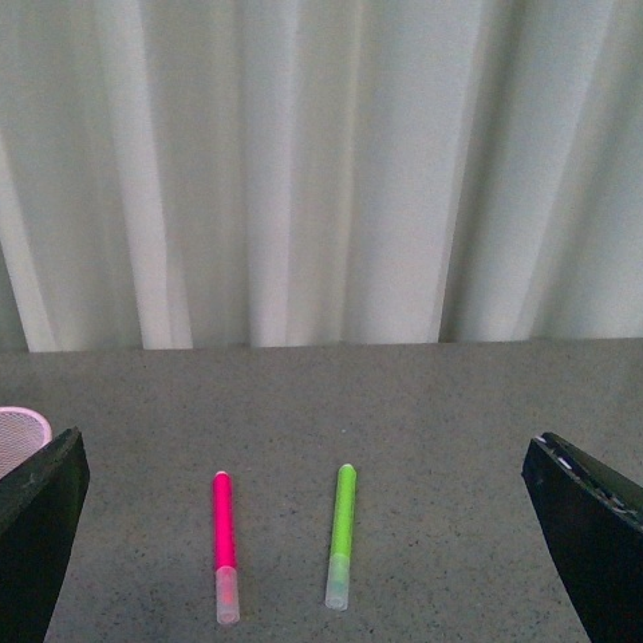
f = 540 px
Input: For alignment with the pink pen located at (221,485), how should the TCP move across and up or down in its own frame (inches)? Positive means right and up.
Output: (-1.4, -11.0)
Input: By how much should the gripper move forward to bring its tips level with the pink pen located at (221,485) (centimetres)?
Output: 25.6
